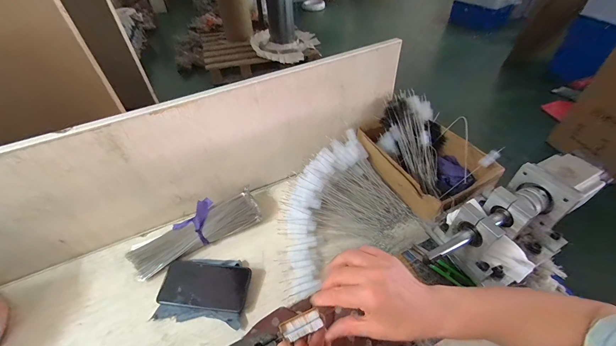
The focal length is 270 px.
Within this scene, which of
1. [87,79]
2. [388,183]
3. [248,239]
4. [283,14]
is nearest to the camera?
[248,239]

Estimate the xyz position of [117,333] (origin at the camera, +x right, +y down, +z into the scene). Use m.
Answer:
(-0.330, 0.278, 0.466)

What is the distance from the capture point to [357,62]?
0.570 metres

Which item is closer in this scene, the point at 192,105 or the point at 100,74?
the point at 192,105

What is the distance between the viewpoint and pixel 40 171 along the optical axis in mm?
438

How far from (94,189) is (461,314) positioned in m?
0.609

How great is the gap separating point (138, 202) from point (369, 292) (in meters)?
0.504

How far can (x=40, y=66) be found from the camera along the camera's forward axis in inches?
38.42

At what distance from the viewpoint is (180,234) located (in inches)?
21.22

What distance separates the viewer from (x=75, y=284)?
52.9 centimetres

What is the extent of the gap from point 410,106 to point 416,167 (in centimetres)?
15.9

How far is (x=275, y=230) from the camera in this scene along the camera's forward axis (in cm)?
57.0

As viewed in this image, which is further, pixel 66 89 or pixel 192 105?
pixel 66 89

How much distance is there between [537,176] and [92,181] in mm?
760

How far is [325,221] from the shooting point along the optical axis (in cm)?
57.7

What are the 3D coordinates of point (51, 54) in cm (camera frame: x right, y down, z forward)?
(-90.5, -41.9, 95.3)

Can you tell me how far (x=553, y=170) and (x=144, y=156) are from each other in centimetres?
70.1

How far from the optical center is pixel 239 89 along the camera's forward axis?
499 millimetres

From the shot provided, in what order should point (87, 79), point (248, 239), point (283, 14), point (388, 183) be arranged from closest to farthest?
point (248, 239), point (388, 183), point (87, 79), point (283, 14)

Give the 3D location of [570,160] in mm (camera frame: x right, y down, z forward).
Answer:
(438, -22, 450)

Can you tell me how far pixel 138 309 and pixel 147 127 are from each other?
1.088 feet

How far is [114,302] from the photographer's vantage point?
50.2 centimetres
